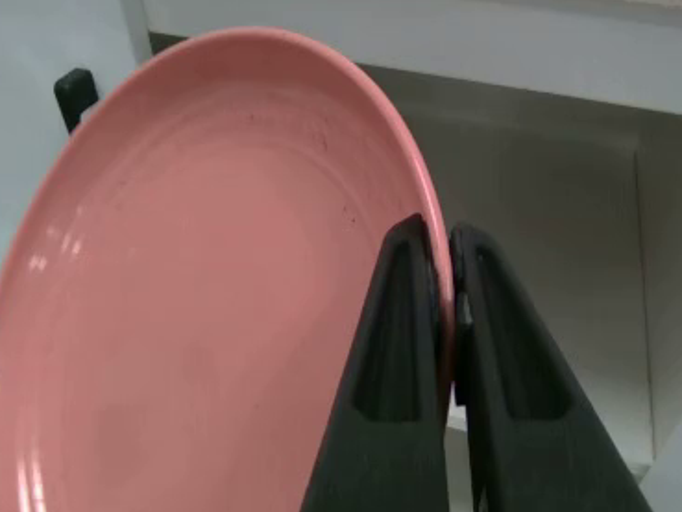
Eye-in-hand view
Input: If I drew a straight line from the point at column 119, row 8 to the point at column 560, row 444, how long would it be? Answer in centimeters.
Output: Just about 33.4 cm.
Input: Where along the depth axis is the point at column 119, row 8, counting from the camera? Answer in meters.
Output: It's about 0.331 m away.
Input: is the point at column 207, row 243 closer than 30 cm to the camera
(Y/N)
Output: Y
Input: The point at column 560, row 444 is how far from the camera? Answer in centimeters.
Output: The point at column 560, row 444 sits about 7.4 cm away.
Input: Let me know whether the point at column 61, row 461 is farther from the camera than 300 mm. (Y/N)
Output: N
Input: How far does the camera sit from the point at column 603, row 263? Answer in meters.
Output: Its depth is about 0.618 m.
